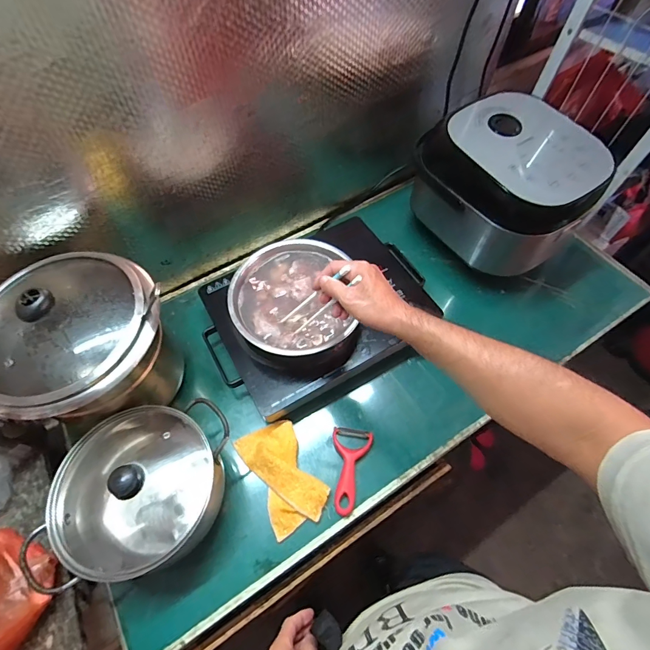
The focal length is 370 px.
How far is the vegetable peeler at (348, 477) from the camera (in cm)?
62.7
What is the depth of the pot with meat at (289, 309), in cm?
68.5
